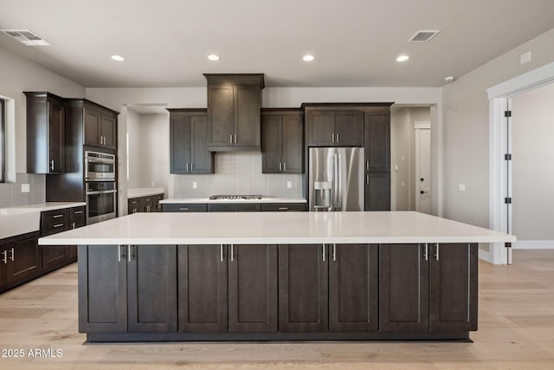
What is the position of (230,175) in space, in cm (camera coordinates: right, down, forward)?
(-81, -17, 560)

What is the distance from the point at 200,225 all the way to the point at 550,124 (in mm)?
5700

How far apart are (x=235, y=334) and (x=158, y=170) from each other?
6465mm

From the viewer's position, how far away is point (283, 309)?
2170 millimetres

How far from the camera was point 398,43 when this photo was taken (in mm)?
3715

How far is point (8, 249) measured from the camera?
3.28m

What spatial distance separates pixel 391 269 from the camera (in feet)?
7.08

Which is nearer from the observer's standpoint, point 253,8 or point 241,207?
point 253,8

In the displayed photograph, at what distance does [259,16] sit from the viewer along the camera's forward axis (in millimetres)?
3066

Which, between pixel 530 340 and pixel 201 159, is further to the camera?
pixel 201 159

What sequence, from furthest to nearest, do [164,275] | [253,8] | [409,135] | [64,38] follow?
1. [409,135]
2. [64,38]
3. [253,8]
4. [164,275]

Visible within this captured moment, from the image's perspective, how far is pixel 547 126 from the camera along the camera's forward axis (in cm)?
503

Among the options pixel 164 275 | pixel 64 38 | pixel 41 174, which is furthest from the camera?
pixel 41 174

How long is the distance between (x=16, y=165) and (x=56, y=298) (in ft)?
6.30

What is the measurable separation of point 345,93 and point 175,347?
15.3ft

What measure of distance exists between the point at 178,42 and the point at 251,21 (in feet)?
3.26

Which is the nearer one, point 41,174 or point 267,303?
point 267,303

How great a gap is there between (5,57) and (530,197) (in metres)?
7.59

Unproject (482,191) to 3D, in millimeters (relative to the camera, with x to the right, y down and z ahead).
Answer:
(2933, 99, 4555)

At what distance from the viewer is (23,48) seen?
3783mm

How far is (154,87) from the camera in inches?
217

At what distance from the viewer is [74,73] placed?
473 cm

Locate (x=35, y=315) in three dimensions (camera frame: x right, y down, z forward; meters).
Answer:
(-2.08, 1.13, 2.75)
